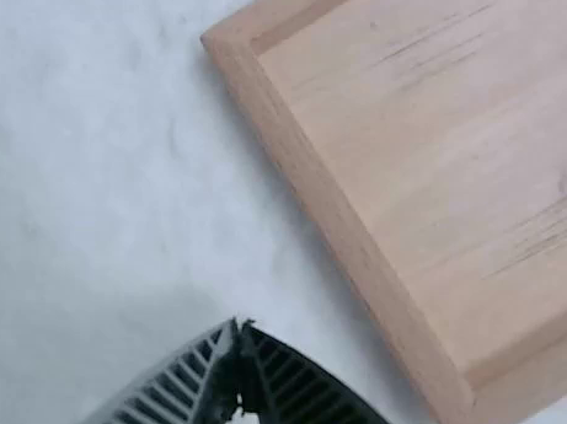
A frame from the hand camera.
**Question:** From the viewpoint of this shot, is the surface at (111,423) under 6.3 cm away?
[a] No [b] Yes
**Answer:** a

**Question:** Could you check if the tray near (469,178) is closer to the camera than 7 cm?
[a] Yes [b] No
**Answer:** b

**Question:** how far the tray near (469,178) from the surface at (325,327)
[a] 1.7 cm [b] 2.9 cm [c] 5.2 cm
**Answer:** c

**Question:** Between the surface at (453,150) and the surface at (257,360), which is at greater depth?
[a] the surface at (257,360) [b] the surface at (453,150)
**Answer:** b

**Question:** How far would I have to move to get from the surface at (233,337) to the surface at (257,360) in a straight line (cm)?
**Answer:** 1.2 cm

